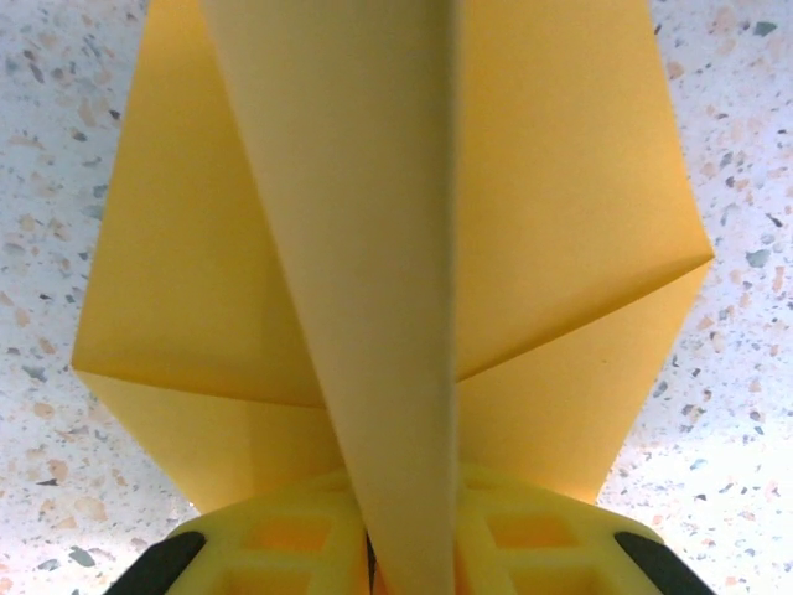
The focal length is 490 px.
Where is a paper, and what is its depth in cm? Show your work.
Position in the image: (475, 170)
Endpoints: (87, 297), (693, 297)
Size in the image = 693 − 87 = 606 px
True size ≈ 9.7 cm
Distance from the camera = focal length × true size ÷ size in the image = 490 × 9.7 ÷ 606 = 7.8 cm
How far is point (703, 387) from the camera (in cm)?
9.5
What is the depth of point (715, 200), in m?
0.087
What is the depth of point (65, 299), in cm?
7.8
